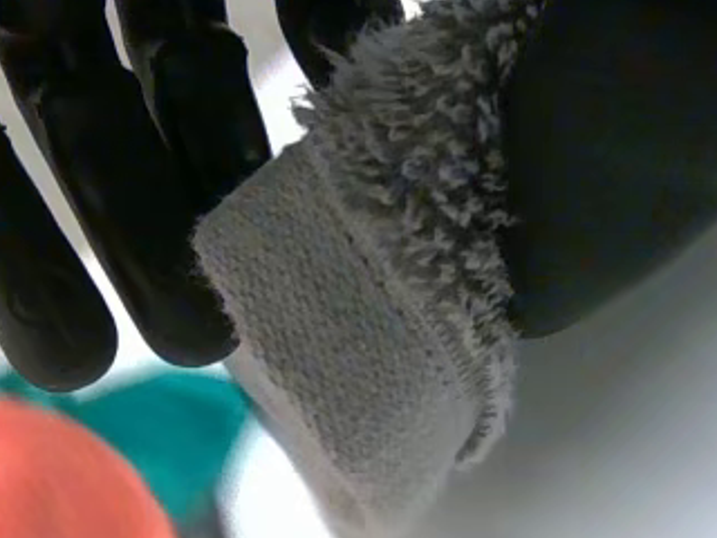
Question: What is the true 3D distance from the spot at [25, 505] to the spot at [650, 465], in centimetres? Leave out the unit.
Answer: 21.2

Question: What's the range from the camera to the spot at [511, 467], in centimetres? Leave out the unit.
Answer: 30.3

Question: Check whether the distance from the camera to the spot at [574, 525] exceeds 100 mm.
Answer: Yes

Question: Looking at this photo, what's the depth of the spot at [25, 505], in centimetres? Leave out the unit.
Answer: 29.8

